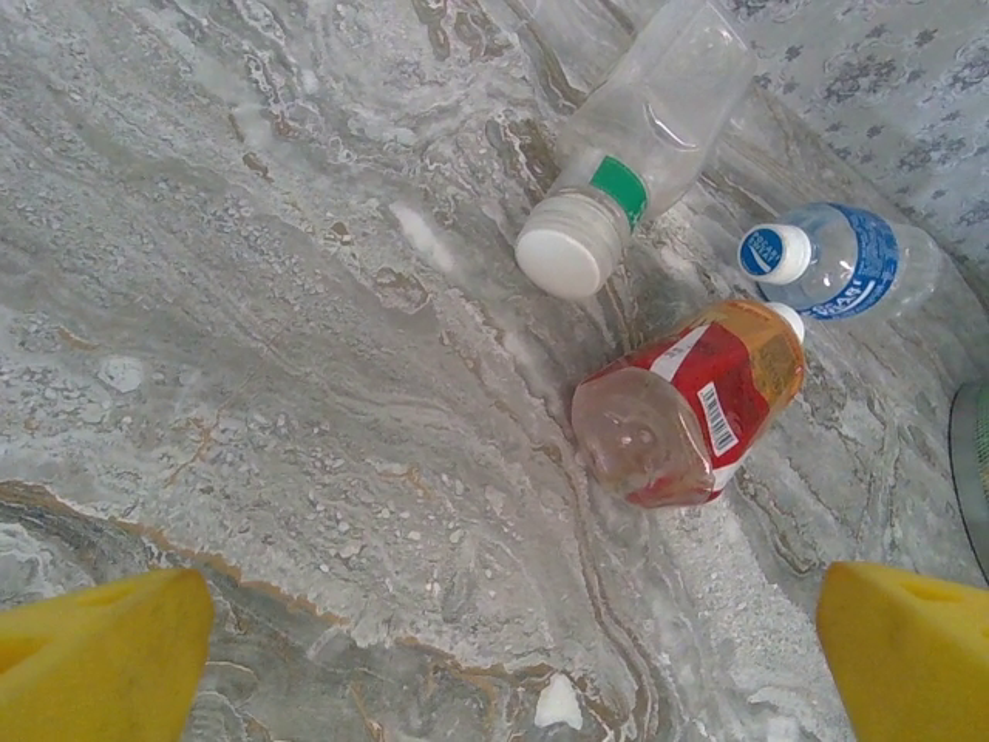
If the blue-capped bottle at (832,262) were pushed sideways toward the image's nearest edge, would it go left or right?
right
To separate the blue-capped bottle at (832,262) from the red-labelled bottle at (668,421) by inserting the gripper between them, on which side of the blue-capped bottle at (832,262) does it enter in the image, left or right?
left
